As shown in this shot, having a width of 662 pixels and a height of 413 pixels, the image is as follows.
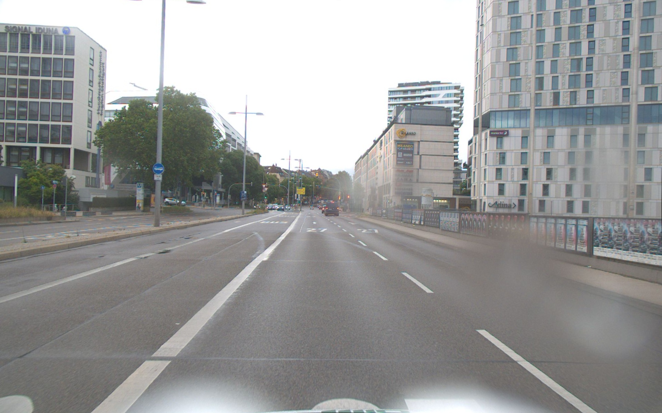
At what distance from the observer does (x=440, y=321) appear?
7.59 meters

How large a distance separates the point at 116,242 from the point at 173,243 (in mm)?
2198

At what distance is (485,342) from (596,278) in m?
6.13

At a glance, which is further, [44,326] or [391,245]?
[391,245]

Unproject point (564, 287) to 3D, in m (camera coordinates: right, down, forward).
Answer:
(4.51, 1.60, 11.01)

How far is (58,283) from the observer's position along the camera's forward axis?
34.8 feet

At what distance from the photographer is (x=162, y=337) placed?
642cm

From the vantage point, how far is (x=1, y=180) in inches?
2727

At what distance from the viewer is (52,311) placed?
802 cm

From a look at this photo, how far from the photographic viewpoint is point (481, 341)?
21.6 ft

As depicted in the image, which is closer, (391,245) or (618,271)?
(618,271)

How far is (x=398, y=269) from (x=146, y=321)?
298 inches

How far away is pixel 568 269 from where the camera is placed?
13067 millimetres

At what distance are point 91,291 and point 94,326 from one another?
2.92m

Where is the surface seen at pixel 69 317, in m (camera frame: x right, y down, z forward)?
(-3.61, 1.48, 7.52)

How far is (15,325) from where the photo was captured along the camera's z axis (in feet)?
23.4

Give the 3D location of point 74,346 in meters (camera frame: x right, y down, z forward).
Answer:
(-2.87, 1.50, 6.11)

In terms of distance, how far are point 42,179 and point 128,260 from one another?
64669 millimetres

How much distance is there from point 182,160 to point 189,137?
10.3 ft

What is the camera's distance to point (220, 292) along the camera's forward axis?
990 centimetres

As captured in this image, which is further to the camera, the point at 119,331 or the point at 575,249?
the point at 575,249

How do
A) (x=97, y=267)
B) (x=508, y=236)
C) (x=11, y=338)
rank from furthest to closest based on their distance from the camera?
(x=508, y=236)
(x=97, y=267)
(x=11, y=338)

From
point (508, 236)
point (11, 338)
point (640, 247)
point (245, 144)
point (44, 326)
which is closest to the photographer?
point (11, 338)
